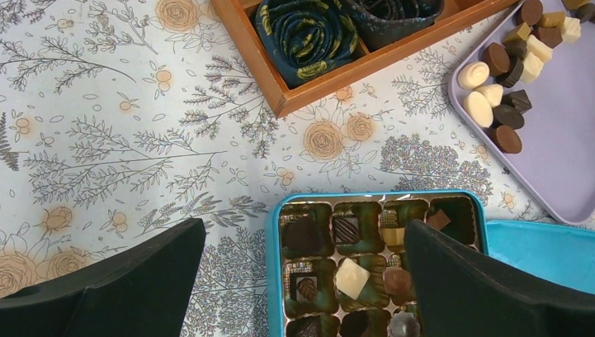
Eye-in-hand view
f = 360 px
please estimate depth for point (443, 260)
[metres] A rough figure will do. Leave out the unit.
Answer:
0.10
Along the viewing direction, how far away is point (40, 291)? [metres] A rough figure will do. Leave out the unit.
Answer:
0.07
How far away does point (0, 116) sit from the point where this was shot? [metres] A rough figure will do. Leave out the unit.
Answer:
0.29
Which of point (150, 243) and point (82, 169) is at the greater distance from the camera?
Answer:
point (82, 169)
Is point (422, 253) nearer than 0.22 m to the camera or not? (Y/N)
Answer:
Y
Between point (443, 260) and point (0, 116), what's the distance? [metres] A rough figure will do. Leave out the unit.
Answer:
0.35
